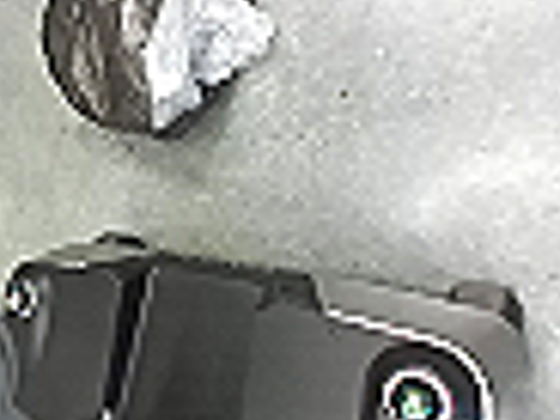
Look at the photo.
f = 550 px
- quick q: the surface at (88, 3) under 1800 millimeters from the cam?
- yep
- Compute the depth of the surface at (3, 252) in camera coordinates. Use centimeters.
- 119 centimeters
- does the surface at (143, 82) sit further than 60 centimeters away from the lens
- yep
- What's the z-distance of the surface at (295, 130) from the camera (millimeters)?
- 856 millimeters
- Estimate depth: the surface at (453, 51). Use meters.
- 0.76 meters
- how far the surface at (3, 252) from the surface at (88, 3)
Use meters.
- 0.66 meters
